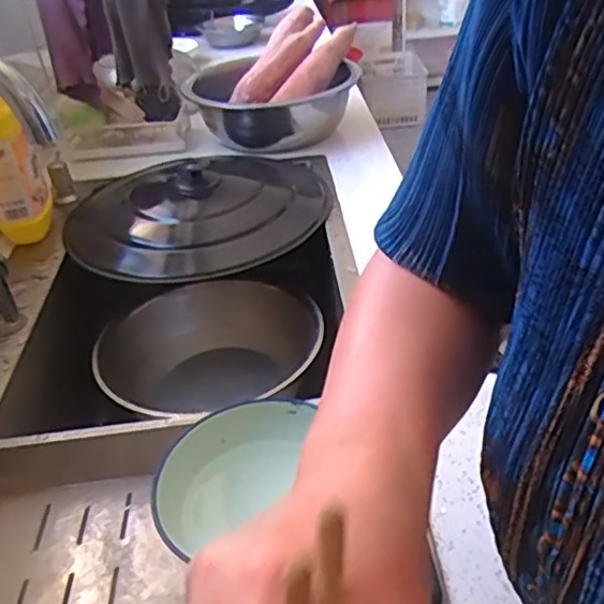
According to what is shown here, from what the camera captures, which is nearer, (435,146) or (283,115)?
(435,146)

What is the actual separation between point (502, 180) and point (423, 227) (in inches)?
2.75

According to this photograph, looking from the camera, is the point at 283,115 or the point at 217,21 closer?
the point at 283,115

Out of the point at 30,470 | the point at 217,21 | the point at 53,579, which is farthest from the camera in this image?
the point at 217,21

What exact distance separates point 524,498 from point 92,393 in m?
0.662

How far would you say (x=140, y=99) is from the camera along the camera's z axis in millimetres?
1141

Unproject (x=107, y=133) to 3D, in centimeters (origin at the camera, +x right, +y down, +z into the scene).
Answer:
(-35.0, -30.4, 116.2)

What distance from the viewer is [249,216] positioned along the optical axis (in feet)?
2.851

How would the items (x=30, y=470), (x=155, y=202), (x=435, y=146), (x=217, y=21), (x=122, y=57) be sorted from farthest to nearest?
(x=217, y=21), (x=122, y=57), (x=155, y=202), (x=30, y=470), (x=435, y=146)

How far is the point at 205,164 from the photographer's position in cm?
94.3

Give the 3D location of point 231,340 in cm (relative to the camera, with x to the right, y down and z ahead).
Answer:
(-10.4, 5.7, 93.8)

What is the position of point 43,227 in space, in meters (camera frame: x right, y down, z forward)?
(-0.368, -0.105, 0.918)

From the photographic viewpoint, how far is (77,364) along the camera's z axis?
810 mm

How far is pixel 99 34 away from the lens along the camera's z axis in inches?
42.43

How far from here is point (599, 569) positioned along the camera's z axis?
245mm

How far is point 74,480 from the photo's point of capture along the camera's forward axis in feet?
1.929

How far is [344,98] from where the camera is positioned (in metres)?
1.152

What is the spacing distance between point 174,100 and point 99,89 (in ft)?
0.431

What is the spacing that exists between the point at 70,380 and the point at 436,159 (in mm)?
628

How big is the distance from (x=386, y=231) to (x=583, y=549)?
186 millimetres

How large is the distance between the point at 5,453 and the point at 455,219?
0.462 metres

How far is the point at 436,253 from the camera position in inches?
12.85

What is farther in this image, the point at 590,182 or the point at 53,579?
the point at 53,579
